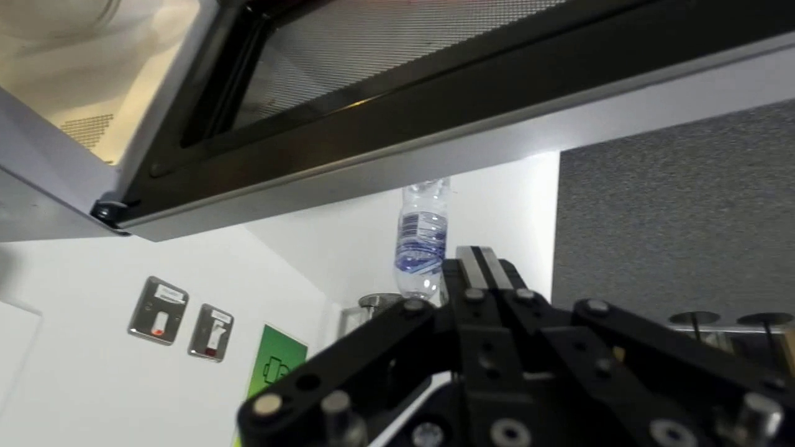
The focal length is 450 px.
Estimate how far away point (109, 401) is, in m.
0.625
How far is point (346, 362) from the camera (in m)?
0.099
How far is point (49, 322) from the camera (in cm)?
55.4
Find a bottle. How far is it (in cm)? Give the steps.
Location: (420, 244)
Endpoints: (397, 234), (445, 239)
Apparent size = √((445 - 397)² + (239 - 234)²) = 48 px
True size ≈ 7.1 cm
Depth = focal length × true size / apparent size = 450 × 7.1 / 48 = 66.6 cm
